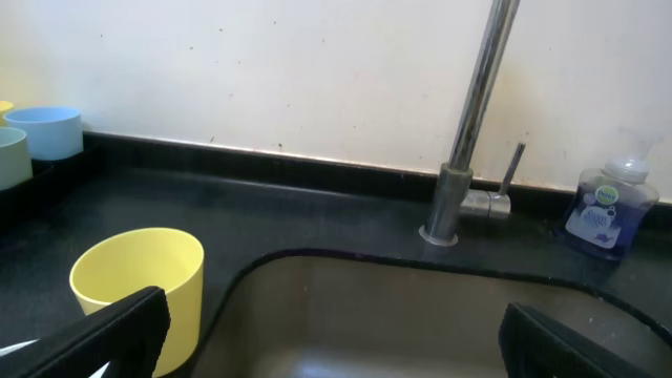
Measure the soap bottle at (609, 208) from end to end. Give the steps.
Real size: about 13.0 cm
Endpoints: (590, 254), (631, 159)
Apparent size = sqrt((631 - 590)^2 + (254 - 159)^2) = 103 px
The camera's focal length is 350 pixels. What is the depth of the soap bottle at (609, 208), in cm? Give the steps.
Distance = focal length * real size / apparent size = 350 * 13.0 / 103 = 44.2 cm
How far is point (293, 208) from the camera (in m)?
0.475
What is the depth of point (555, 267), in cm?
41.1
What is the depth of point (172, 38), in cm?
45.1
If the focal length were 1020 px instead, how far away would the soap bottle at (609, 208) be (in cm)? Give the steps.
Distance = focal length * real size / apparent size = 1020 * 13.0 / 103 = 128.7 cm
